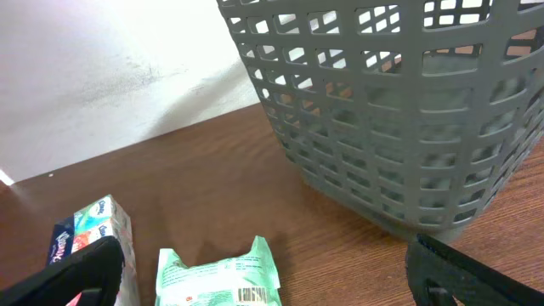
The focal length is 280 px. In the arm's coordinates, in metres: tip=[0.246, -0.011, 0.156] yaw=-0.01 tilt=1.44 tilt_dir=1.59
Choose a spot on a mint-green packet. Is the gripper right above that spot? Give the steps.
Mint-green packet: at (216, 276)
Going straight down, the gripper lands: below the image
Offset right in the image ≈ -0.080 m
Offset up in the image ≈ 0.075 m
Image right, in the arm's axes = (cos(yaw), sin(yaw)) = (cos(-0.01), sin(-0.01)) = (1.000, -0.010)
Image up, in the arm's axes = (-sin(yaw), cos(yaw)) = (0.010, 1.000)
Move = offset right × image right + offset up × image up = -0.080 × (1.000, -0.010) + 0.075 × (0.010, 1.000) = (-0.079, 0.076) m
Goal = tip + move = (0.246, -0.011) + (-0.079, 0.076) = (0.167, 0.065) m
Length of the move = √((-0.079)² + 0.076²) = 0.110 m
Lined up (within 0.02 m)? 0.110 ≥ 0.02, so no
